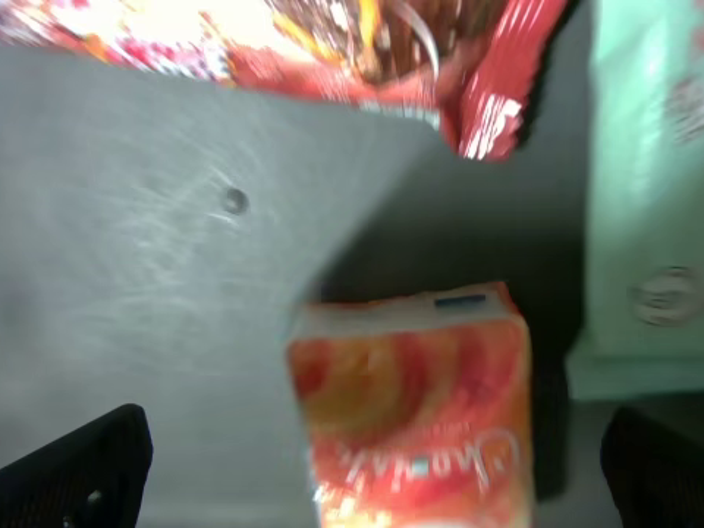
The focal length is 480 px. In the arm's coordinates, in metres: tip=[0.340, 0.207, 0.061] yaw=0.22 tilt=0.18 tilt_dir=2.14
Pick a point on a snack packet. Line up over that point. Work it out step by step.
Snack packet: at (412, 365)
Spot straight below the gripper: (370, 401)
Error right in the image ~ 0.008 m
Error up in the image ~ 0.009 m
Image right, in the arm's axes = (cos(yaw), sin(yaw)) = (cos(0.22), sin(0.22)) = (0.976, 0.218)
Image up, in the arm's axes = (-sin(yaw), cos(yaw)) = (-0.218, 0.976)
Move = error right * image right + error up * image up = 0.008 * (0.976, 0.218) + 0.009 * (-0.218, 0.976) = (0.006, 0.011) m
Target = tip + move = (0.340, 0.207) + (0.006, 0.011) = (0.346, 0.218) m
Distance to move = sqrt(0.006**2 + 0.011**2) = 0.013 m
Already lined up (within 0.02 m)? 0.013 < 0.02, so yes
